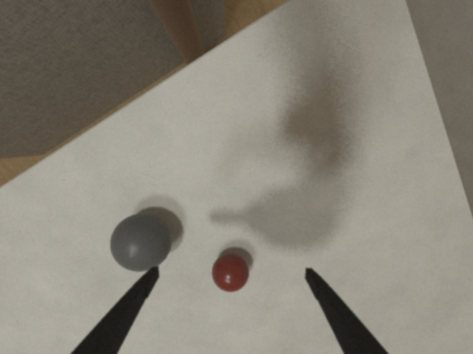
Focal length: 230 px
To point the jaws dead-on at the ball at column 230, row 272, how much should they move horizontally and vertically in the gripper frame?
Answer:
left 0.2 centimetres and down 4.6 centimetres
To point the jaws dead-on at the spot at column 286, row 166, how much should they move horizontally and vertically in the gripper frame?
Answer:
right 5.6 centimetres and up 5.5 centimetres
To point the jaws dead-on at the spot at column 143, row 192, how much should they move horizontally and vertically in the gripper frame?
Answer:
left 9.4 centimetres and up 2.7 centimetres
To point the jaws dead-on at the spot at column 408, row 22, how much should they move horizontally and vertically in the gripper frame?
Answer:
right 15.9 centimetres and up 18.4 centimetres
